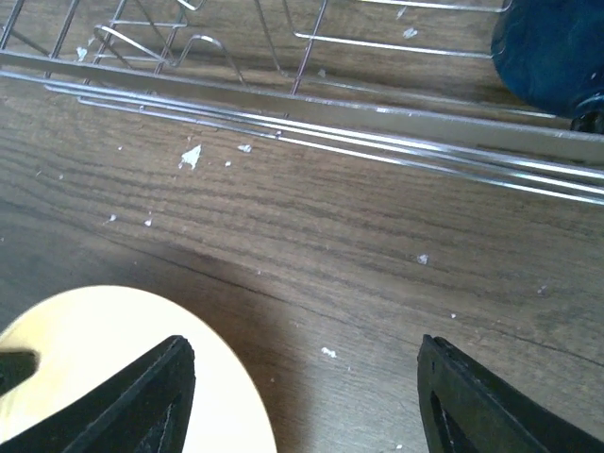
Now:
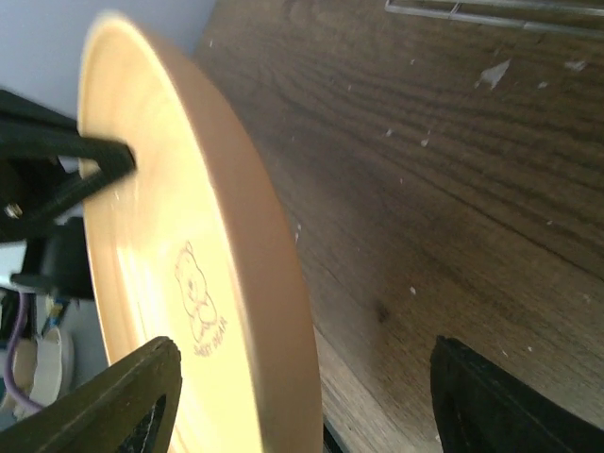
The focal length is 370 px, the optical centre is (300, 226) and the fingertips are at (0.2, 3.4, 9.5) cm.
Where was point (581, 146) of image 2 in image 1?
[264, 209]
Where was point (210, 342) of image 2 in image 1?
out of view
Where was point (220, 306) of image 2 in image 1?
out of view
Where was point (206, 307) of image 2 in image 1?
out of view
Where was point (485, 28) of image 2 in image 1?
[173, 120]
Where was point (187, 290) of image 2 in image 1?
out of view
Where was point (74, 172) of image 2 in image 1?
out of view
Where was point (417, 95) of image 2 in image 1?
[132, 179]
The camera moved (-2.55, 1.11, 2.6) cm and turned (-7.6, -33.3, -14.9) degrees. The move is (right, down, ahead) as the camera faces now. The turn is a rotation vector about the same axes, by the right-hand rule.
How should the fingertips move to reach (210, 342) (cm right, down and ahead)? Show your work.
Match in image 1: out of view, so can't triangulate
Depth: about 14.4 cm
Right of the camera = (x - centre x) * depth / focal length = (210 - 300) * 14.4 / 370 = -3.5 cm
Down from the camera = (y - centre y) * depth / focal length = (342 - 226) * 14.4 / 370 = 4.5 cm
From the fingertips = (right, down, depth) - fingertips = (-3.5, 4.5, 14.4) - (0.2, 3.4, 9.5) = (-3.7, 1.1, 4.9) cm
Between the fingers? no
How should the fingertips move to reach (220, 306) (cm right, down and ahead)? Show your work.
Match in image 1: out of view, so can't triangulate
Depth: about 13.3 cm
Right of the camera = (x - centre x) * depth / focal length = (220 - 300) * 13.3 / 370 = -2.9 cm
Down from the camera = (y - centre y) * depth / focal length = (306 - 226) * 13.3 / 370 = 2.9 cm
From the fingertips = (right, down, depth) - fingertips = (-2.9, 2.9, 13.3) - (0.2, 3.4, 9.5) = (-3.1, -0.5, 3.8) cm
Between the fingers? no
